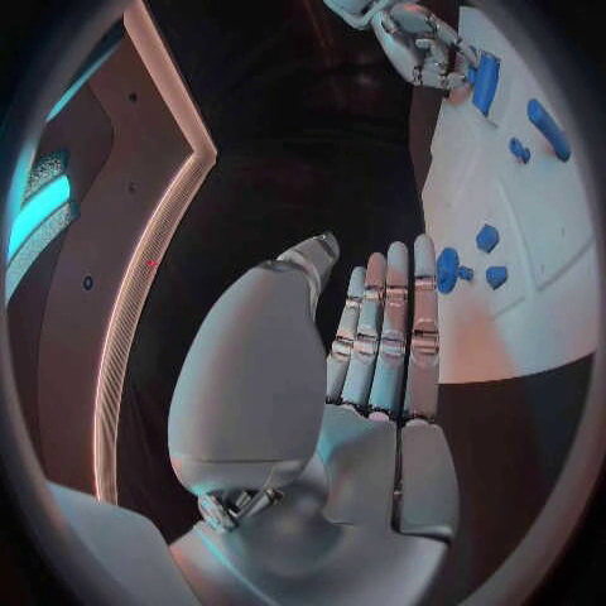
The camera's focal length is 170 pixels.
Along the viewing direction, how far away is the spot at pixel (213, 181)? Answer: About 129.0 cm
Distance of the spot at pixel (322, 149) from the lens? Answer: About 98.2 cm
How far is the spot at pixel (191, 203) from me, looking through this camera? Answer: About 130.5 cm
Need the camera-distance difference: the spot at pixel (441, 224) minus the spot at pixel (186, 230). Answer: About -93.9 cm
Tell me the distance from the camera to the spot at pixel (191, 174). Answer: About 129.0 cm
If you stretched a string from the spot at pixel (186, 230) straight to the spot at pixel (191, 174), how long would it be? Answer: About 54.9 cm
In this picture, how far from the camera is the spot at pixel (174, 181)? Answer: About 117.5 cm
